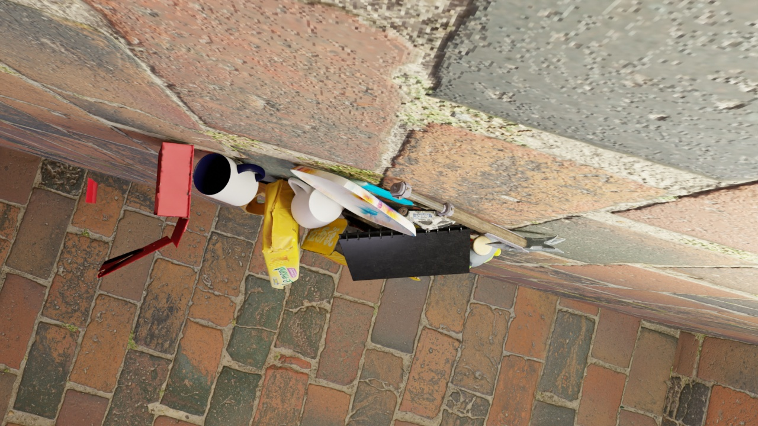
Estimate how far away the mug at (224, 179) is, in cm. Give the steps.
Edge pixels: (193, 170), (257, 189)
True span ≈ 12.4 cm
Span in the image = √((257 - 193)² + (189 - 170)²) = 67 px
Focal length ≈ 540 px
Distance = focal length · true span / span in the image = 540 · 12.4 / 67 = 99.9 cm
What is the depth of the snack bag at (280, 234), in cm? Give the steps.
Edge pixels: (281, 180), (280, 288)
True span ≈ 23.0 cm
Span in the image = √((281 - 280)² + (288 - 180)²) = 108 px
Distance = focal length · true span / span in the image = 540 · 23.0 / 108 = 115.0 cm
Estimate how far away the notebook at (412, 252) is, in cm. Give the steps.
Edge pixels: (343, 256), (470, 248)
True span ≈ 23.7 cm
Span in the image = √((470 - 343)² + (256 - 248)²) = 127 px
Distance = focal length · true span / span in the image = 540 · 23.7 / 127 = 100.8 cm
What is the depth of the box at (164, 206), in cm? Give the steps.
Edge pixels: (170, 142), (101, 277)
True span ≈ 28.0 cm
Span in the image = √((170 - 101)² + (277 - 142)²) = 152 px
Distance = focal length · true span / span in the image = 540 · 28.0 / 152 = 99.5 cm
